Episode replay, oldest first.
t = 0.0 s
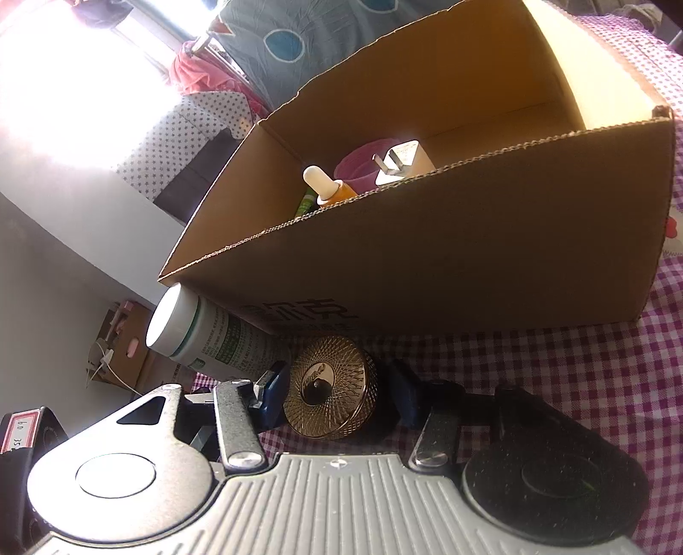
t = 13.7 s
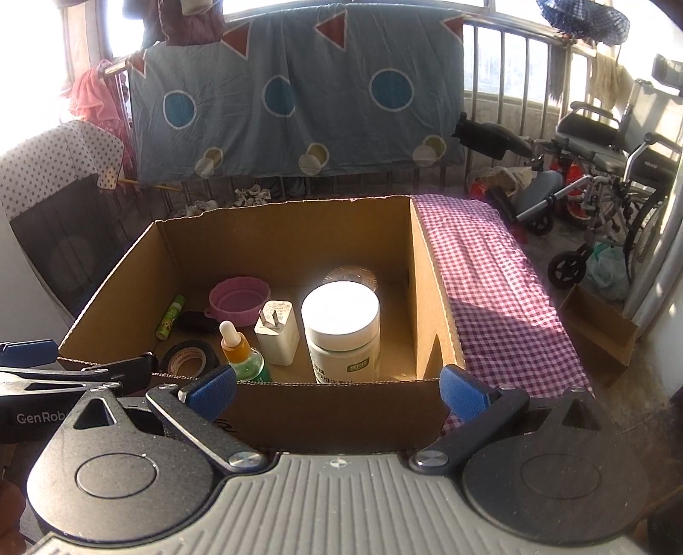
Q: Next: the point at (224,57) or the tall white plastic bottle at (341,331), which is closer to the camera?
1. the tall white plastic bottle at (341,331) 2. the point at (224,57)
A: 1
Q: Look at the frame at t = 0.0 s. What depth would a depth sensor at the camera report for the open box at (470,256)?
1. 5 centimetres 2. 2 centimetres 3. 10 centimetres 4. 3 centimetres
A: 3
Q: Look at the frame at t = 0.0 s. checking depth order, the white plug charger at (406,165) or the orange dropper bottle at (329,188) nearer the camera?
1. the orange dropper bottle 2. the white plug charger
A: 1
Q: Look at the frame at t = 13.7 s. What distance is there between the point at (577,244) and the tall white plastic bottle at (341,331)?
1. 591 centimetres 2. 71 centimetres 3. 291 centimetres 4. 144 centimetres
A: 4
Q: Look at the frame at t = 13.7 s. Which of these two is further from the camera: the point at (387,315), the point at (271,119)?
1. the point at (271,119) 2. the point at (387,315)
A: 1
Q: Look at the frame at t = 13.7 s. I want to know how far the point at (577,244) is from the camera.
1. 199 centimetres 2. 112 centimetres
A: 2
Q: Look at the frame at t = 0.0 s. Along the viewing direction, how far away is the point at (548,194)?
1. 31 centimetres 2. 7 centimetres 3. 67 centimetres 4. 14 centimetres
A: 2
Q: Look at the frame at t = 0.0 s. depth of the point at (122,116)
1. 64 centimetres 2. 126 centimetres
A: 2
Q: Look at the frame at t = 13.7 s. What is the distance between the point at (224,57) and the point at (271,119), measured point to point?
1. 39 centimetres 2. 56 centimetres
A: 1
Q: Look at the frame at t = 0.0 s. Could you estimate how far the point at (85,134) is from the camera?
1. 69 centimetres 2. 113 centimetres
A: 2
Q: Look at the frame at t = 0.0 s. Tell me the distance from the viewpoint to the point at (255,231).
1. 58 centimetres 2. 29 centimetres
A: 2
